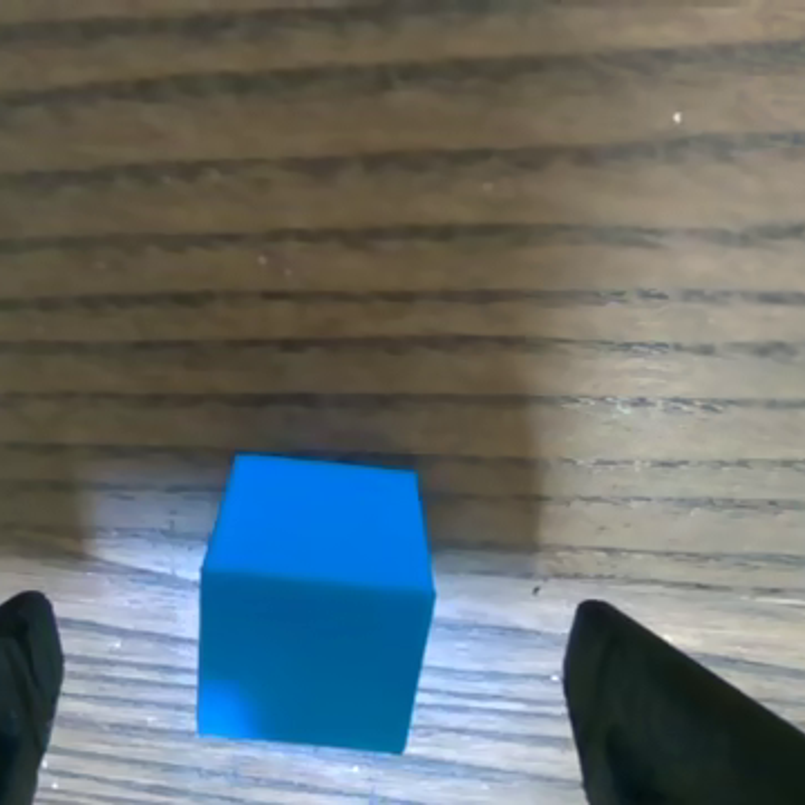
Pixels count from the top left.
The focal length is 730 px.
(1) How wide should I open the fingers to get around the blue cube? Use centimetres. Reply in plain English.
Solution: Looks like 2.6 cm.
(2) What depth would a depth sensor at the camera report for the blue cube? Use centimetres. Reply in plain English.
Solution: 8.1 cm.
